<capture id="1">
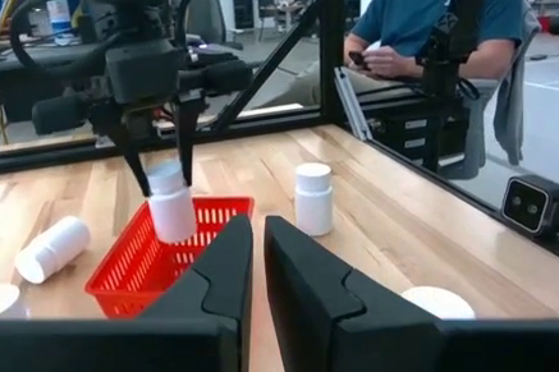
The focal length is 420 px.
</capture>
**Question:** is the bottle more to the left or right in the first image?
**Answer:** left

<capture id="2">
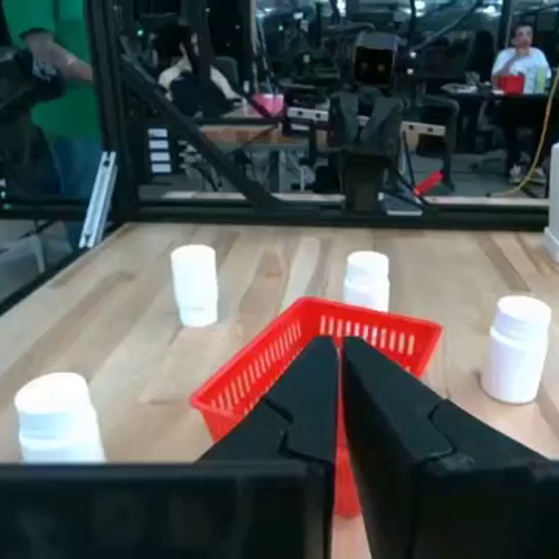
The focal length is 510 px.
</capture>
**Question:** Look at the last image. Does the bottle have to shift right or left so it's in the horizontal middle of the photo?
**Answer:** right

